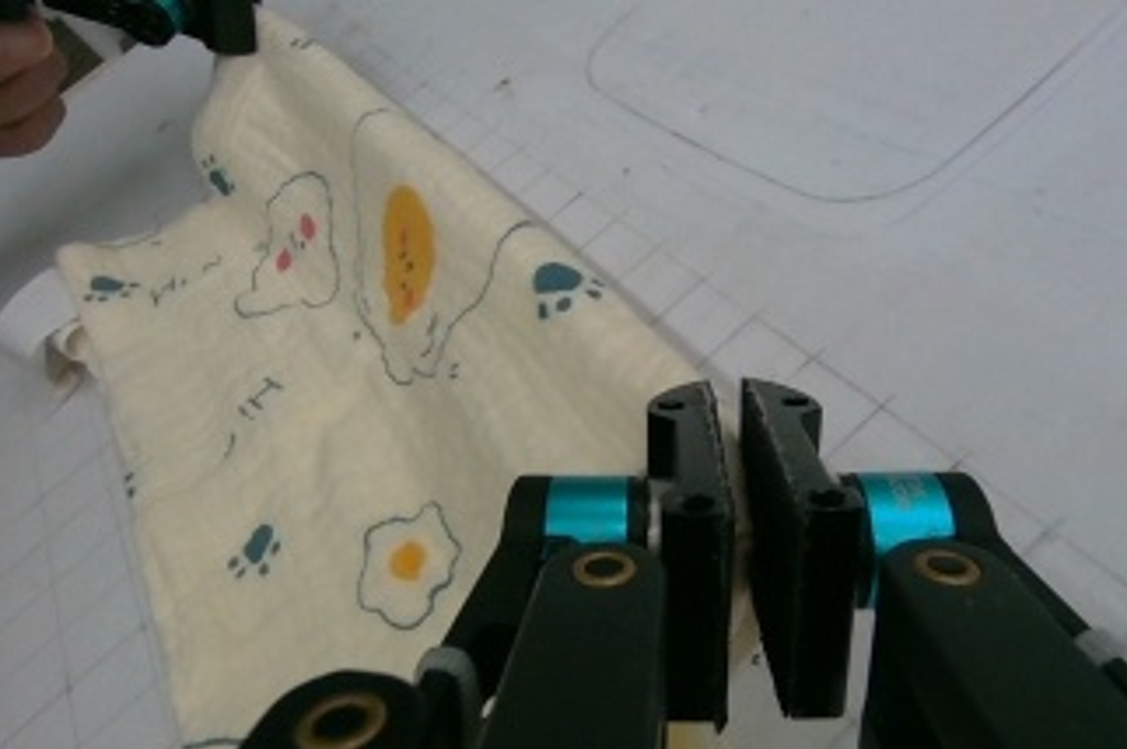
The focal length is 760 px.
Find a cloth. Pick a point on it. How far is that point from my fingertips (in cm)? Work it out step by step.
Where the fingertips would meet: at (706, 463), depth ≈ 11.2 cm
Cloth: at (365, 351), depth ≈ 21.7 cm
Ahead = object depth - fingertip depth = 21.7 - 11.2 = 10.5 cm
Right of the fingertips ≈ -8.9 cm
Down from the fingertips ≈ -2.6 cm
Straight-line distance = sqrt(ahead^2 + right^2 + down^2) = sqrt(10.5^2 + (-8.9)^2 + (-2.6)^2) = 14.0 cm
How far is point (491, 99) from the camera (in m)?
0.27
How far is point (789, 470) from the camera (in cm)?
8.5
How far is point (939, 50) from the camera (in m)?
0.20
